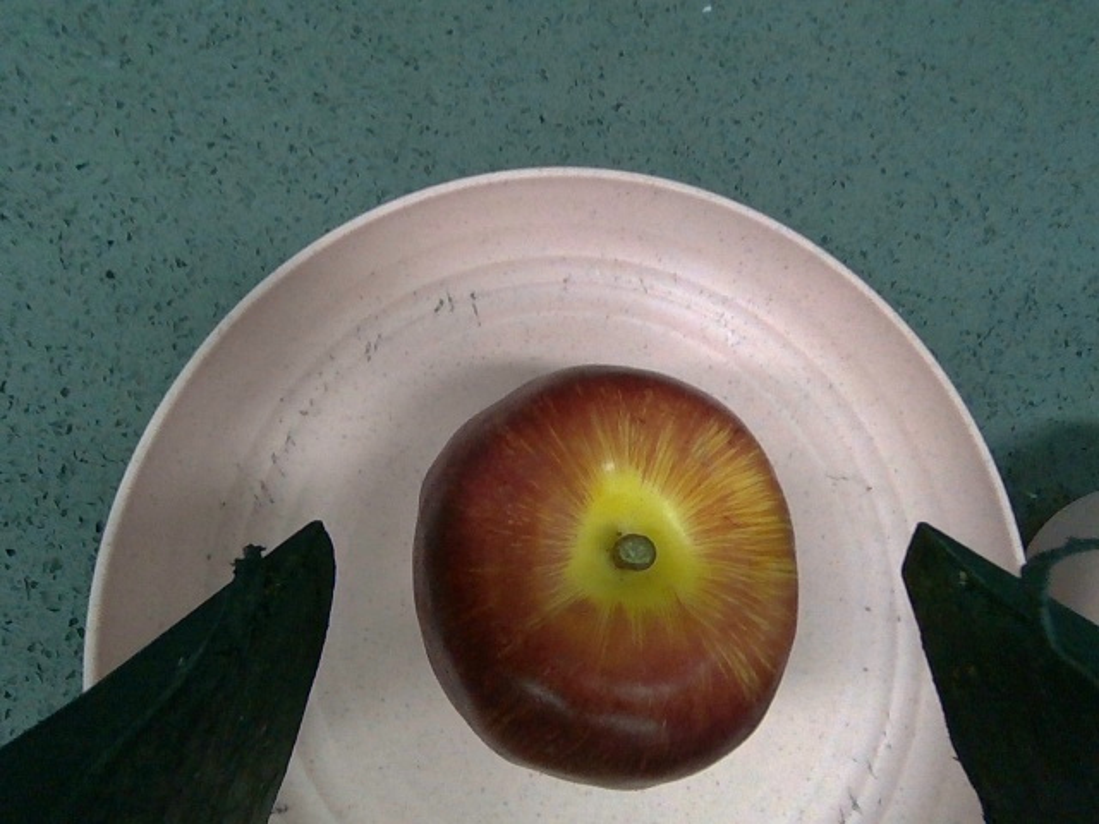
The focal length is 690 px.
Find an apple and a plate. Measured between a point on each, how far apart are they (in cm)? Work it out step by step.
Apple: pixel (605, 570), depth: about 11.3 cm
Plate: pixel (321, 395), depth: about 17.5 cm
Difference across the image: about 7.4 cm
Depth difference = 17.5 - 11.3 = 6.2 cm
Straight-line distance = sqrt(difference across the image^2 + depth difference^2) = sqrt(7.4^2 + 6.2^2) = 9.7 cm
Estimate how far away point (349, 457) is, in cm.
17.6
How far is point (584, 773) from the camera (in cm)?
11.1
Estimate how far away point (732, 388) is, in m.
0.200
